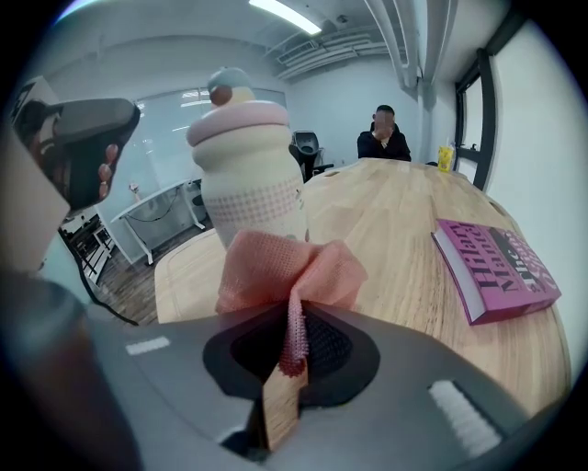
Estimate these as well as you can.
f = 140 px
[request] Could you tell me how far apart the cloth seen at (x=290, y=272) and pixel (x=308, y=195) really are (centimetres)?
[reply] 31.8 cm
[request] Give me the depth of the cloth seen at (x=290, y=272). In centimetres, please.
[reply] 11.0 cm
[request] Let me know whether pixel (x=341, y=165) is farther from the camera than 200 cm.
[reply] yes
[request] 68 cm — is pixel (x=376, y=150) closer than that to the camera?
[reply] no
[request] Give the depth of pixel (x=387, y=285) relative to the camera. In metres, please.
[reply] 0.132 m
